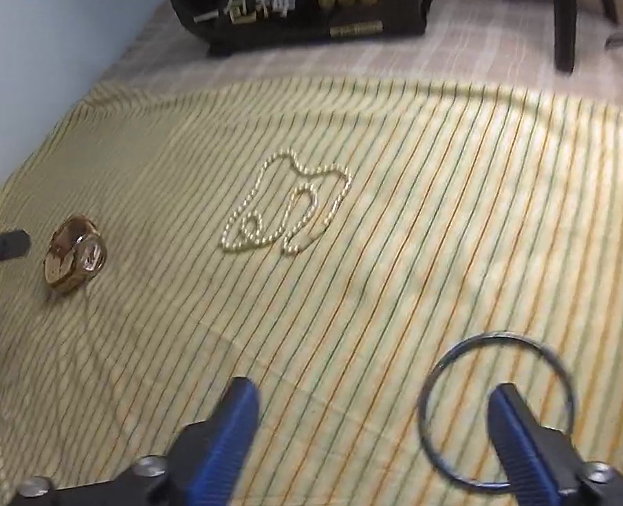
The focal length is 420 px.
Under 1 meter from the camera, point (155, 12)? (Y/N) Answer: Y.
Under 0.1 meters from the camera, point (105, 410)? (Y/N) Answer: N.
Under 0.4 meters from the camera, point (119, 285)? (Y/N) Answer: Y.
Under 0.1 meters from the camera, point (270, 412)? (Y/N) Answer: N.
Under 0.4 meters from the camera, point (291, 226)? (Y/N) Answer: Y.
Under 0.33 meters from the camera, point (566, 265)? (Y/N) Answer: Y.
